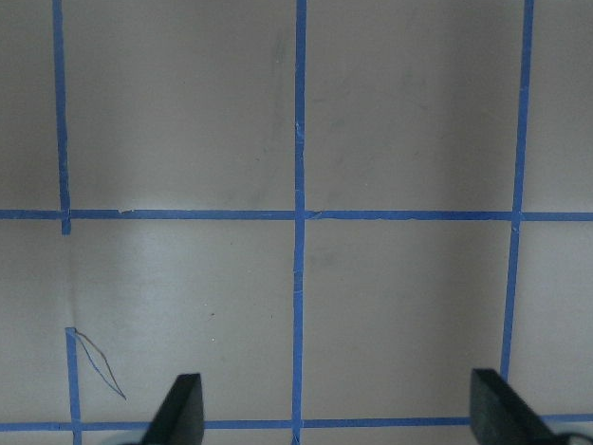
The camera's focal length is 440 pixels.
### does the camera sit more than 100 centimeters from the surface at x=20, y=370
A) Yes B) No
B

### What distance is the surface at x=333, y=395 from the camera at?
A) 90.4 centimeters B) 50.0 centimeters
B

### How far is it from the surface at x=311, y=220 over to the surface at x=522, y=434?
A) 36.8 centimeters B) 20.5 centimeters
A

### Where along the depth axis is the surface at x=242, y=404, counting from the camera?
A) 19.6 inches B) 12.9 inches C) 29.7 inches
A

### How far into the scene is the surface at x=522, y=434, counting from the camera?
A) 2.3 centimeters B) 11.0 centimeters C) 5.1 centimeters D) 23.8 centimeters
B

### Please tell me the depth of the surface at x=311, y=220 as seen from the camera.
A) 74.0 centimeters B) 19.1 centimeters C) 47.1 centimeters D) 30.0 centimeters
C

